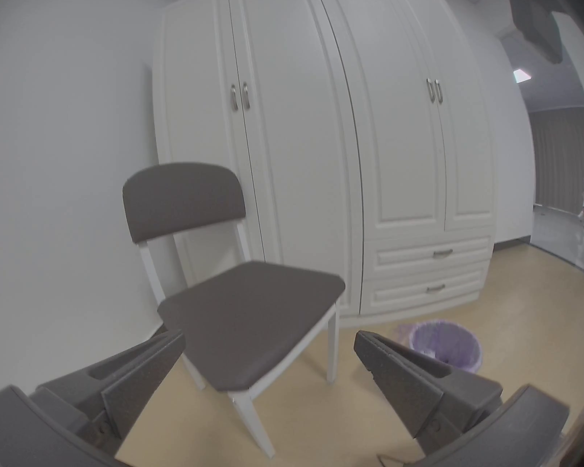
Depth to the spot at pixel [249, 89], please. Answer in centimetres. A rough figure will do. The spot at pixel [249, 89] is at a depth of 59 cm.
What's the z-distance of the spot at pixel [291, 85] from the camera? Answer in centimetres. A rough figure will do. The distance between the lens and the spot at pixel [291, 85] is 59 cm.
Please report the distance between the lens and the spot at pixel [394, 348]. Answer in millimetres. The spot at pixel [394, 348] has a depth from the camera of 69 mm.
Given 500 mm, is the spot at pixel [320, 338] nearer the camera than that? No.
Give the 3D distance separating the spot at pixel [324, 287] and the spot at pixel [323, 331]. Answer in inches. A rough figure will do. The spot at pixel [324, 287] and the spot at pixel [323, 331] are 21 in apart.
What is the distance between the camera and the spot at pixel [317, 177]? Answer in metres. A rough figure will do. The spot at pixel [317, 177] has a depth from the camera of 0.67 m.
